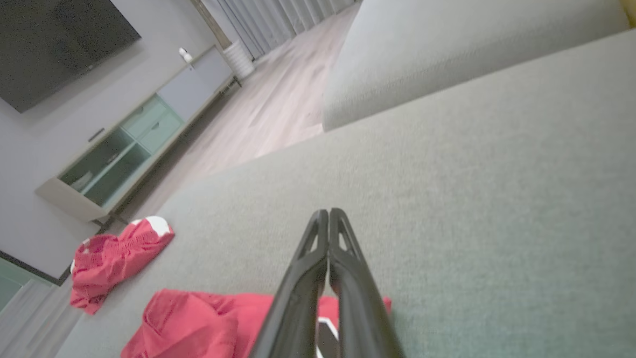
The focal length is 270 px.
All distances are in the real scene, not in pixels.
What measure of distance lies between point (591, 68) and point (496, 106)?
3.51 inches

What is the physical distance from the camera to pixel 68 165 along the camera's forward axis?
165.4 cm

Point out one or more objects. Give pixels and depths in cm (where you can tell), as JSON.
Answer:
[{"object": "grey cushion", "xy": [491, 170], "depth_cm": 20.6}, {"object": "red jersey", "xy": [195, 328]}]

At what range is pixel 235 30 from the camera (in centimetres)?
377.6

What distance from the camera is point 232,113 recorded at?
8.095 ft

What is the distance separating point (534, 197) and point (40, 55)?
273.3 cm

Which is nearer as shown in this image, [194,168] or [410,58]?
[410,58]

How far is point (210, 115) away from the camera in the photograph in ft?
9.528

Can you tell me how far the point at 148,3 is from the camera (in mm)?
2693

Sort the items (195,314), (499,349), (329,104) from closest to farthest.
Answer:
(499,349) → (195,314) → (329,104)

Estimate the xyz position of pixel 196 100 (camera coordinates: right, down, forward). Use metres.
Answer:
(-1.131, -0.727, 2.537)

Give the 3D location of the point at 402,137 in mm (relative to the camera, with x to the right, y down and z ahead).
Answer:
(95, -46, 300)

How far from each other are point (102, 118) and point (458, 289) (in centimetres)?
270.7

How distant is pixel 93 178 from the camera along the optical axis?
1763 millimetres

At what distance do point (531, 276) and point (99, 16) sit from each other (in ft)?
10.179

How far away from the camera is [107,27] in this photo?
2.229 meters

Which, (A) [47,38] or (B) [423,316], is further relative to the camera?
(A) [47,38]

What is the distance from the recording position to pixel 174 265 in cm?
36.6
